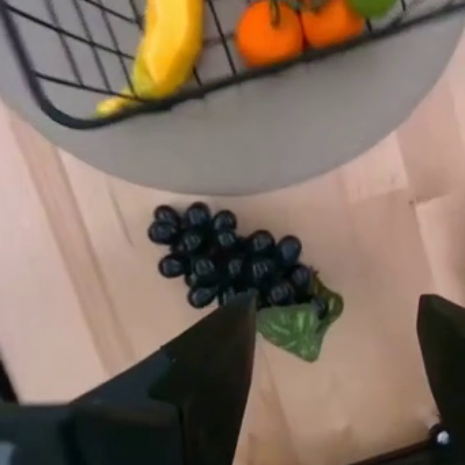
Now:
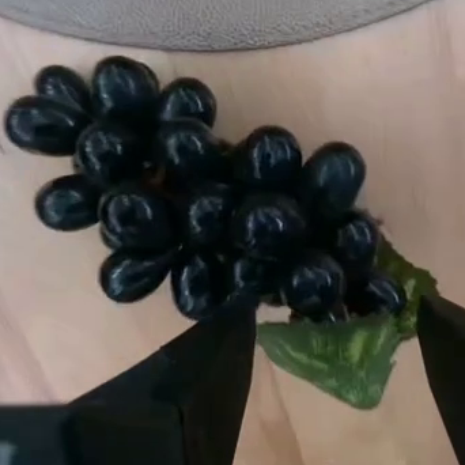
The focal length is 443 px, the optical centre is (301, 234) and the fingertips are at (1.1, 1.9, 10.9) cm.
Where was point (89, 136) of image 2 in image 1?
[186, 237]
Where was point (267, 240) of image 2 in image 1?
[260, 275]
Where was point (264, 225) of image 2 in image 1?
[259, 269]
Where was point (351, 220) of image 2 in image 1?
[297, 268]
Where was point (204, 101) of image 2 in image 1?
[232, 219]
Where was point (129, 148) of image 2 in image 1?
[202, 240]
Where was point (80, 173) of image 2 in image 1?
[178, 252]
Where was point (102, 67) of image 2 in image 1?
[192, 208]
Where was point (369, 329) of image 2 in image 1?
[305, 311]
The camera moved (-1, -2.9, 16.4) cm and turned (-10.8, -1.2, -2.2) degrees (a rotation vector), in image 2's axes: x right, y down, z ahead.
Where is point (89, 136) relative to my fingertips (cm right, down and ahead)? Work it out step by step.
Same point in image 1: (186, 237)
Lens distortion: small
With the camera's turn undone = (186, 237) rotated by (10.8, 1.2, 2.2) degrees = (196, 148)
Parallax in x = 196 - 89 = 107 px
Pixels from centre = 196 - 301 = -105 px
Depth = (focal length * move right - pixels from centre * move ahead) / parallax = (443 * (-1) - (-105) * 16.4) / 107 = (-443 - (-1722)) / 107 = 1279 / 107 = 12.0 cm
Right of the camera = (x - centre x) * depth / focal length = (89 - 301) * 12.0 / 443 = -5.7 cm
Down from the camera = (y - centre y) * depth / focal length = (136 - 234) * 12.0 / 443 = -2.7 cm
Offset = (right, down, depth) - fingertips = (-5.7, -2.7, 12.0) - (1.1, 1.9, 10.9) = (-6.8, -4.6, 1.1) cm
Is that point where the fingertips would close? no
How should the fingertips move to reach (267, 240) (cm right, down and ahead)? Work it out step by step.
Same point in image 1: (260, 275)
Lens distortion: small
With the camera's turn undone = (260, 275) rotated by (10.8, 1.2, 2.2) degrees = (269, 190)
Parallax in y = 190 - 240 = -50 px
Pixels from centre = 190 - 234 = -44 px
Depth = (focal length * move down - pixels from centre * move ahead) / parallax = (443 * (-2.9) - (-44) * 16.4) / (-50) = (-1284.7 - (-721.6)) / (-50) = -563.1 / (-50) = 11.3 cm
Right of the camera = (x - centre x) * depth / focal length = (267 - 301) * 11.3 / 443 = -0.9 cm
Down from the camera = (y - centre y) * depth / focal length = (240 - 234) * 11.3 / 443 = 0.2 cm
Offset = (right, down, depth) - fingertips = (-0.9, 0.2, 11.3) - (1.1, 1.9, 10.9) = (-2.0, -1.7, 0.4) cm
Is that point where the fingertips would close? maybe
